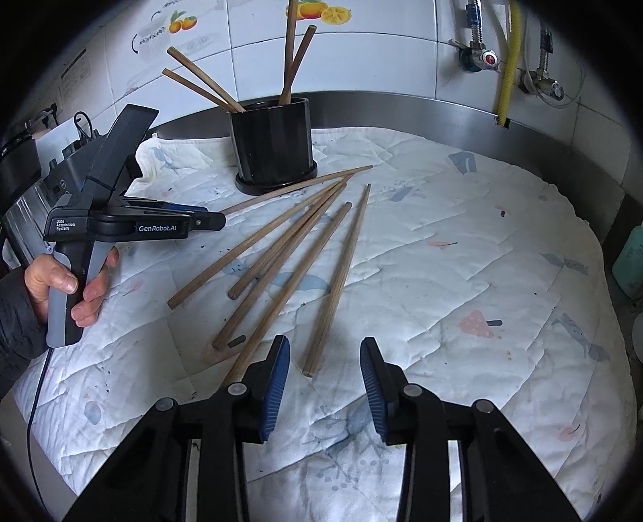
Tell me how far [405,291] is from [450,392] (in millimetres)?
81

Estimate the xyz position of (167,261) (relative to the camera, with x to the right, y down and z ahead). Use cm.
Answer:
(-15.7, -1.6, 21.4)

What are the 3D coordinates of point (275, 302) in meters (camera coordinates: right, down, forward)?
(-0.033, 0.018, 0.172)

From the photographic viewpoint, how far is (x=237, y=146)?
10.15 inches

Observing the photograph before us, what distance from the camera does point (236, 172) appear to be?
352 millimetres

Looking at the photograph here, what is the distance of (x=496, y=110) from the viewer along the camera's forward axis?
269 mm

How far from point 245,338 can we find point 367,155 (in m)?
0.31

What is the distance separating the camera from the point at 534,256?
19.1 cm

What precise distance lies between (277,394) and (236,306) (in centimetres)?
10.0

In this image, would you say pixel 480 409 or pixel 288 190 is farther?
pixel 288 190

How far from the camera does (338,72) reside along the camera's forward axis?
0.940ft

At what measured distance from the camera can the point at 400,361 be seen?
0.447 feet

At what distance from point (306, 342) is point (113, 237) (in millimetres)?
153

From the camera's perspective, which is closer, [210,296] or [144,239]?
[144,239]

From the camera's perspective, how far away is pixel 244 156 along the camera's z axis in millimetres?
264

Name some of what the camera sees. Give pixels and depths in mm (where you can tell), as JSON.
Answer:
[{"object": "yellow hose", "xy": [511, 60]}, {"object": "dark appliance", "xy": [24, 189]}, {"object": "chopstick", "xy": [337, 281], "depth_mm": 179}, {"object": "steel backsplash", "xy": [442, 116], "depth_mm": 290}]

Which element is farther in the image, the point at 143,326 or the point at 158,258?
the point at 158,258

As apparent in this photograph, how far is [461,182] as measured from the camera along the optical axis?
11.54 inches
